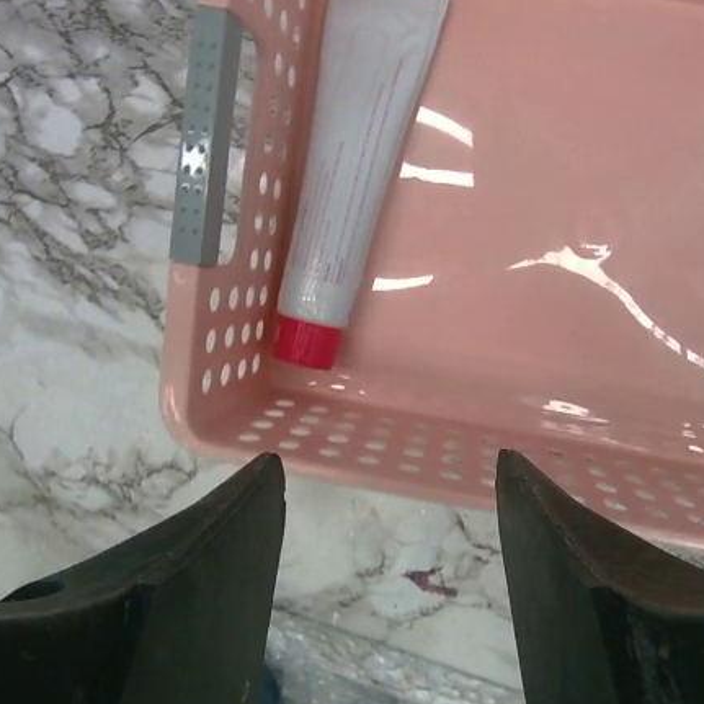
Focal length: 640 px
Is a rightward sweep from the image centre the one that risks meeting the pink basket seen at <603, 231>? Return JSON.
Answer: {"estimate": "yes"}
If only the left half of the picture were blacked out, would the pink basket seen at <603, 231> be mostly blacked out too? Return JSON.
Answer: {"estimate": "no"}
